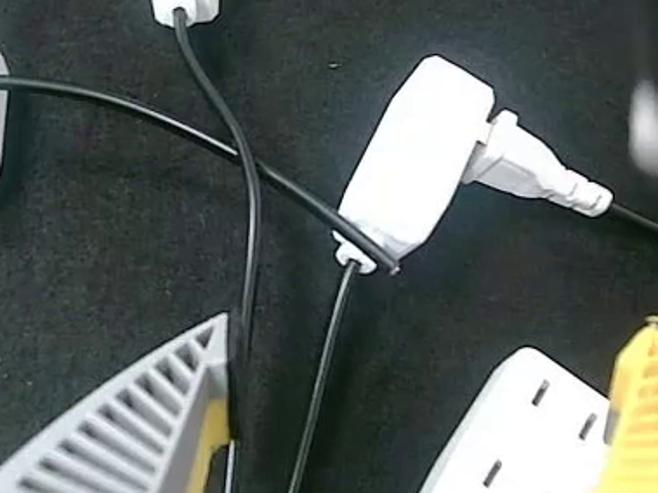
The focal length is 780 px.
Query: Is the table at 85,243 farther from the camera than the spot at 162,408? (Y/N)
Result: Y
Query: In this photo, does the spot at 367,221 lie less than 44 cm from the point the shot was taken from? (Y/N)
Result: Y
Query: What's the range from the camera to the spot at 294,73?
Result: About 23.7 cm
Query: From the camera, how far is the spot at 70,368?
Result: About 19.5 cm
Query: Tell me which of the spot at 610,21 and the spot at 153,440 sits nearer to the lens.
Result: The spot at 153,440
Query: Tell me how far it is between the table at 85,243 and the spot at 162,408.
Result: About 11.5 cm
